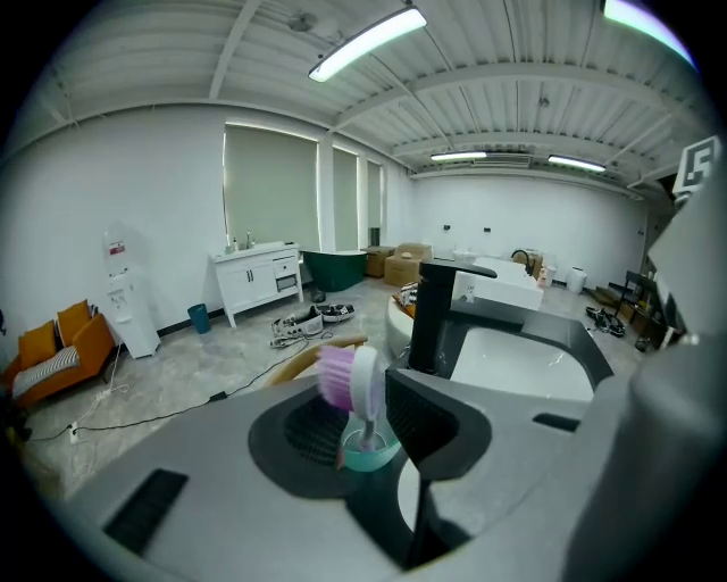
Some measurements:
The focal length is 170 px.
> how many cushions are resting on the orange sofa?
there are two cushions on the sofa.
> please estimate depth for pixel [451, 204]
4.18m.
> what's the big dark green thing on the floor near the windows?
it's a freestanding bathtub.
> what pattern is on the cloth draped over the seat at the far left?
grey and white stripes
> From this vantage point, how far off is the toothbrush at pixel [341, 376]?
0.07m.
